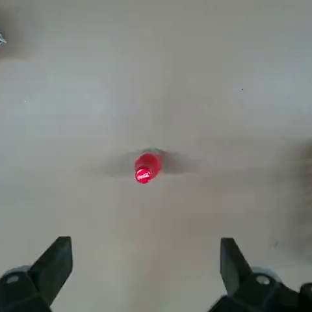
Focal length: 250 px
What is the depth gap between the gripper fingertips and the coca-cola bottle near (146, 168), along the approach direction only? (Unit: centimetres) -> About 29.3 cm.
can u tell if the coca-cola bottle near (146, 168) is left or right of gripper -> My answer: left.
